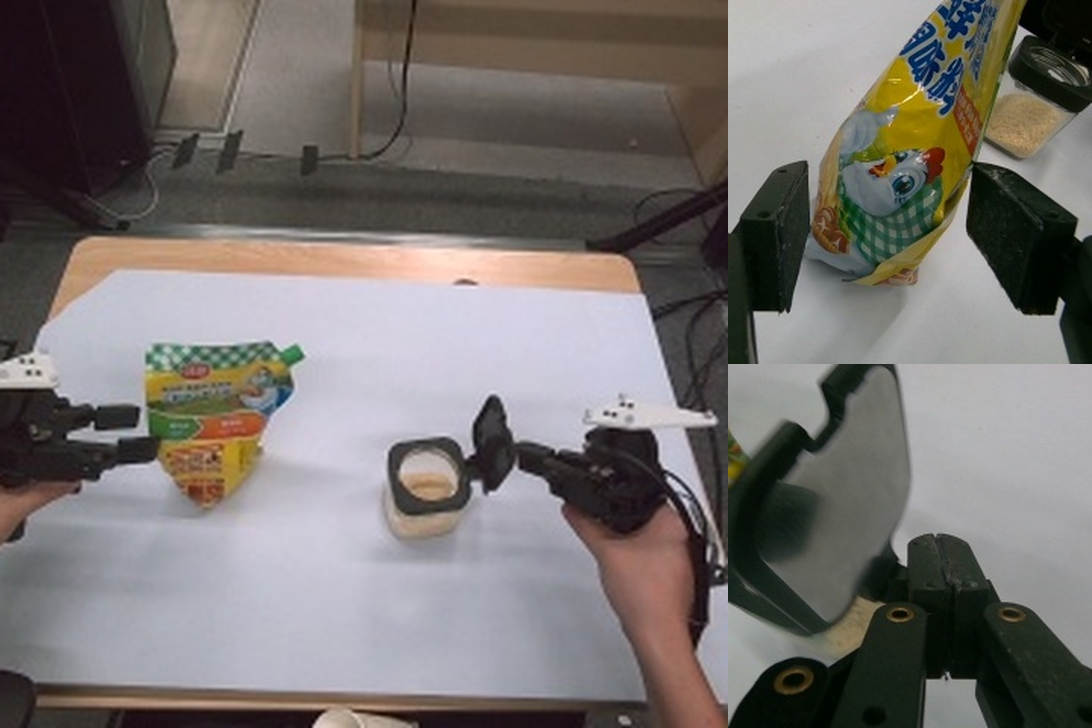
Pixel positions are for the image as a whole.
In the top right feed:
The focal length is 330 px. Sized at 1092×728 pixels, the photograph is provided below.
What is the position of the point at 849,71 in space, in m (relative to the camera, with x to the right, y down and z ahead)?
(-0.059, -0.108, 0.319)

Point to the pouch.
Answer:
[907,152]

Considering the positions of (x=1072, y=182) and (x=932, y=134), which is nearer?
(x=932, y=134)

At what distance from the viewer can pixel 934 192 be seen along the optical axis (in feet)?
0.40

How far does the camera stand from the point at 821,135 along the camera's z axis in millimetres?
254

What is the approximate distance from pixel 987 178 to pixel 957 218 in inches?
6.58

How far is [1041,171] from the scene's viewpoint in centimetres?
35.2

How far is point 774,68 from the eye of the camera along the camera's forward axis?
27.7cm

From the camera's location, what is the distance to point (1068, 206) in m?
0.34

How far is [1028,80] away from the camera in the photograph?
0.951 feet

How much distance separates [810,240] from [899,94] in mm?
91

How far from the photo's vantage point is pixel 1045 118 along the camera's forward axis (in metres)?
0.31

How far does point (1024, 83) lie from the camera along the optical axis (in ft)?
0.96

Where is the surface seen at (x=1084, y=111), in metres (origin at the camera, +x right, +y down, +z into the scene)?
(0.228, -0.094, 0.477)

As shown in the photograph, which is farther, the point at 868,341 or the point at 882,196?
the point at 868,341

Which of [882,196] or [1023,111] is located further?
[1023,111]

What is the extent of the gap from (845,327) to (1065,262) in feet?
0.44

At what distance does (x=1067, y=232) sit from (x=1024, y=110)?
0.822ft
